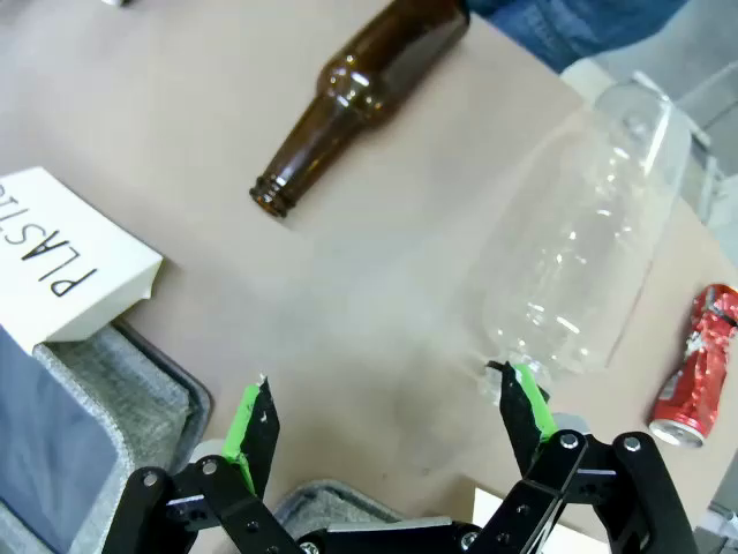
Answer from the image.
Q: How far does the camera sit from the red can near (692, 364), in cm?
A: ~25.2 cm
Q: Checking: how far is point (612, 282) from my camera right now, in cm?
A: ~27.7 cm
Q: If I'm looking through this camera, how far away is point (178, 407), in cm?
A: ~20.0 cm
